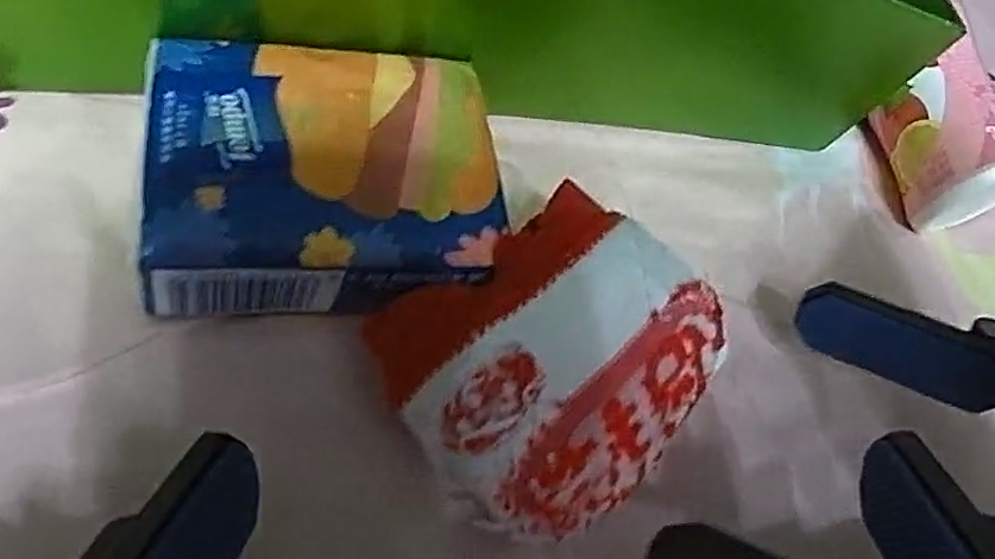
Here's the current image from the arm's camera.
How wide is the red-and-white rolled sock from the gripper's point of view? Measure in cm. 5.8 centimetres
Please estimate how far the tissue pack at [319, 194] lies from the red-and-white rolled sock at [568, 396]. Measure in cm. 5.5 centimetres
